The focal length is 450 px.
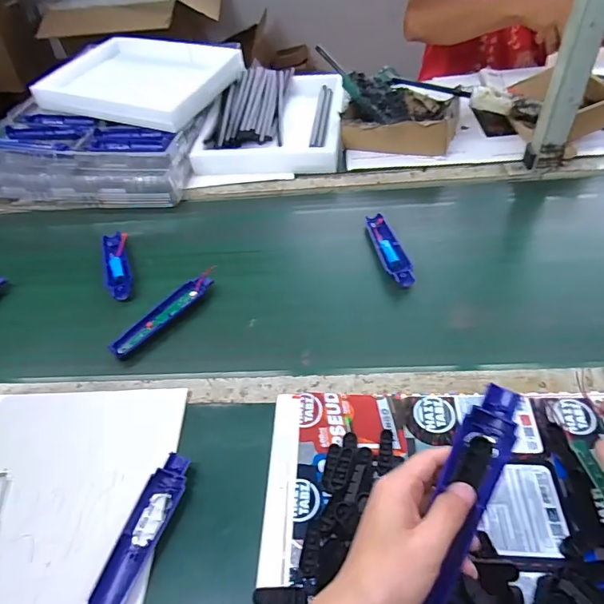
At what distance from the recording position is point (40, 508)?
474mm

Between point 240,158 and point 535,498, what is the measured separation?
74.7 centimetres

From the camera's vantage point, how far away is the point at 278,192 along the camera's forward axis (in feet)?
2.791

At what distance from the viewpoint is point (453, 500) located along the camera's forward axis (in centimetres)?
32.2

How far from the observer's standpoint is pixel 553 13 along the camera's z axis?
908 millimetres

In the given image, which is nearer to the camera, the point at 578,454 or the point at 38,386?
the point at 578,454

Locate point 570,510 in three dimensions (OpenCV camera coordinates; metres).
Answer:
(0.252, 0.196, 0.421)

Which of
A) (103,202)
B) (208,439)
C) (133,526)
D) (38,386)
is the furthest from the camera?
(103,202)

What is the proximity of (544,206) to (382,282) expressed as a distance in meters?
0.377

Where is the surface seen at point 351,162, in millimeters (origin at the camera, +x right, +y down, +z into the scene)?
(97, -272, 874)

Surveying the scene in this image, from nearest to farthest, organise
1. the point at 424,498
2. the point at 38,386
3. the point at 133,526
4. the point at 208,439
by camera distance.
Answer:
the point at 424,498 → the point at 133,526 → the point at 208,439 → the point at 38,386

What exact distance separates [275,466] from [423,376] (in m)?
0.205

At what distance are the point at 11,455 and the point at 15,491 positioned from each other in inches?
1.85

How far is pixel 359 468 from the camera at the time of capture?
1.455ft

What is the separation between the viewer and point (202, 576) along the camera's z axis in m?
0.420

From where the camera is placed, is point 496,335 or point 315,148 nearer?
point 496,335

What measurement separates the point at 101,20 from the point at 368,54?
1224 mm

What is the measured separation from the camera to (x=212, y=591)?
41.1cm

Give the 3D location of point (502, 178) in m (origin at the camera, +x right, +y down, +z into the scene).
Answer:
(0.358, -0.220, 0.798)

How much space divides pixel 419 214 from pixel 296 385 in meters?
0.381

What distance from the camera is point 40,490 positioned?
19.25 inches

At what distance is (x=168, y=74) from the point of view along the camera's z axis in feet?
3.438

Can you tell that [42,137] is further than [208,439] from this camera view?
Yes
